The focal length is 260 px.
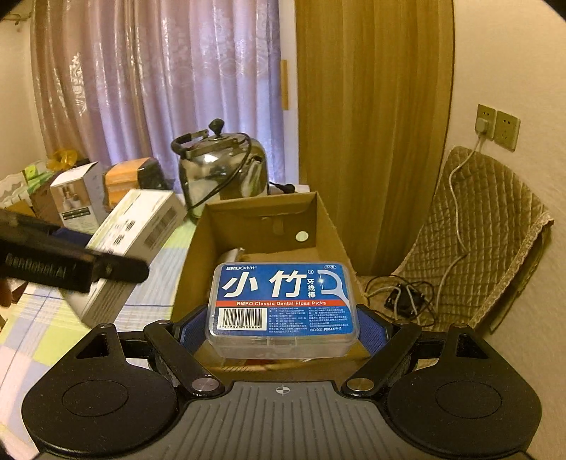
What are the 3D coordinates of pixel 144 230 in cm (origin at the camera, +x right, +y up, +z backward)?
(-9.9, 1.1, -17.2)

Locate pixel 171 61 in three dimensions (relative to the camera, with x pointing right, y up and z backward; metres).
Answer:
(-0.646, 1.066, -1.164)

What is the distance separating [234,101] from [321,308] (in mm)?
1546

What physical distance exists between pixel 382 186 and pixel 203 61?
48.29 inches

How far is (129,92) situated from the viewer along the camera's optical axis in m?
1.204

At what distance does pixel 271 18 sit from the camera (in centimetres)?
105.3

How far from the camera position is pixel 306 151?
74.5 cm

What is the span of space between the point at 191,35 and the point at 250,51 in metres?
0.371

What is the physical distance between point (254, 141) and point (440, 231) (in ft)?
1.970

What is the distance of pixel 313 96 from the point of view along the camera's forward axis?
0.646 m

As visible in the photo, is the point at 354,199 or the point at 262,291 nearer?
the point at 262,291

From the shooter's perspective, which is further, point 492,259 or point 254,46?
point 254,46

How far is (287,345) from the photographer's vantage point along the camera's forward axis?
113 mm

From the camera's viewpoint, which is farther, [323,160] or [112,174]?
[323,160]

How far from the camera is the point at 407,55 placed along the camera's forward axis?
0.558 metres

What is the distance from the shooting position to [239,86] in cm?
131.3

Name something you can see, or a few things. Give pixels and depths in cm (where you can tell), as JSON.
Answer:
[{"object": "clear floss pick case", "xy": [283, 304]}, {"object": "cardboard box", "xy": [262, 226], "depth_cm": 50.9}, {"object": "medicine box", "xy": [138, 230], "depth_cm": 17.1}, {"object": "white carton", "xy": [76, 198], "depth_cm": 56.6}, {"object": "quilted chair", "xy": [485, 233], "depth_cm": 51.5}]

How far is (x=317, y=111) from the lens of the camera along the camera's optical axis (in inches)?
26.51
